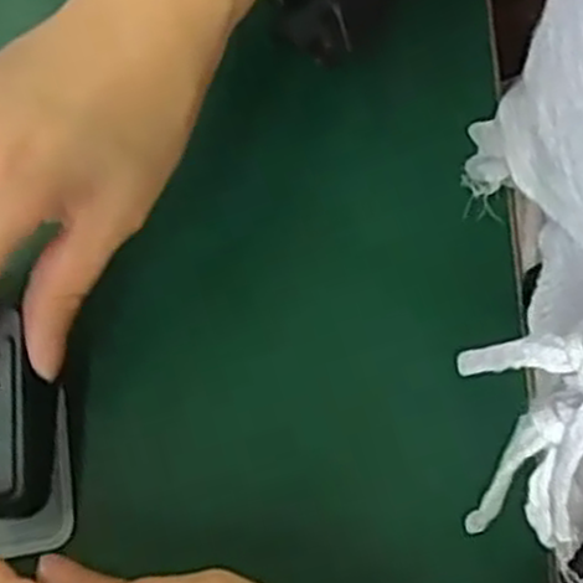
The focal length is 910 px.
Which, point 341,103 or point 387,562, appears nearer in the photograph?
point 387,562

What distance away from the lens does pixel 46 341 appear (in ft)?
0.915

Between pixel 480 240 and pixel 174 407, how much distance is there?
131mm

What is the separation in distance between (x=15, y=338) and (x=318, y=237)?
0.417 feet

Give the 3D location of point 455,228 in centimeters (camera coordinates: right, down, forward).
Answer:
(6.1, -2.4, 35.9)

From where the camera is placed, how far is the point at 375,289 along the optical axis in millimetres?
348

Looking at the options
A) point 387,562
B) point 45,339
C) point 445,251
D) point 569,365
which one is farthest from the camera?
point 445,251

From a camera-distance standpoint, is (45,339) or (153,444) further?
(153,444)

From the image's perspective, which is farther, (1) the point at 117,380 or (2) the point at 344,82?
(2) the point at 344,82

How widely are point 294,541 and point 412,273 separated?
10.6 centimetres

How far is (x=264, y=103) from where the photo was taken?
357mm

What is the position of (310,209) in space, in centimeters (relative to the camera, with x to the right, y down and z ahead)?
(0.7, -3.2, 35.6)

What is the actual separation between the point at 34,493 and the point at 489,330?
169 mm

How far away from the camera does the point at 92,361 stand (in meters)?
0.326

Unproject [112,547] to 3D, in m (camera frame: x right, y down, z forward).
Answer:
(-0.061, 0.087, 0.312)

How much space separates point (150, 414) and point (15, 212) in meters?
0.114

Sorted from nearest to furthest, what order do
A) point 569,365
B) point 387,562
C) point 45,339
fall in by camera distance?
point 569,365 → point 45,339 → point 387,562

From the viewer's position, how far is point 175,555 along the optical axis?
316 mm

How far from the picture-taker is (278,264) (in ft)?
1.139

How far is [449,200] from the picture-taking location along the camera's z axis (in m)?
0.362

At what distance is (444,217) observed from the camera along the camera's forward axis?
0.360 m

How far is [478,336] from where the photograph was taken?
34.2cm
